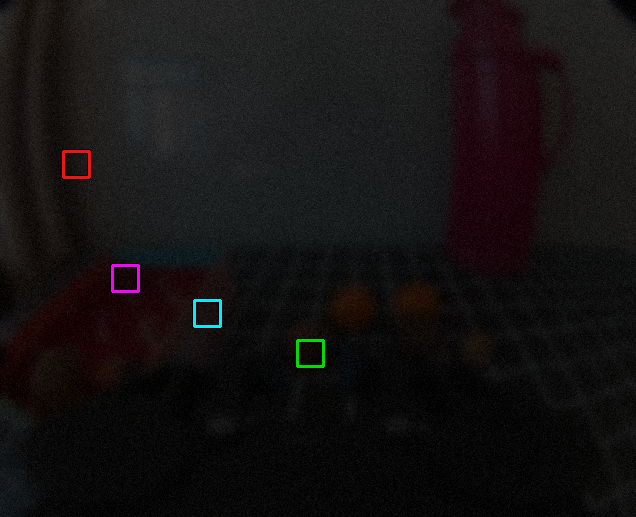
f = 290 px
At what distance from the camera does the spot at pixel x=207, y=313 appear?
23.6 centimeters.
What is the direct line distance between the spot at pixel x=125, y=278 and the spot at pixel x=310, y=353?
31.3 centimeters.
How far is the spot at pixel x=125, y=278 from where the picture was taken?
32.2 centimeters.
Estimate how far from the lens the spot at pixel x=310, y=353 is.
11.8 centimeters.
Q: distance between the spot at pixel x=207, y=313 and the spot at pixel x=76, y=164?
55.7 centimeters.
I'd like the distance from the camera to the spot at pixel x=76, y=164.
46.6 centimeters.
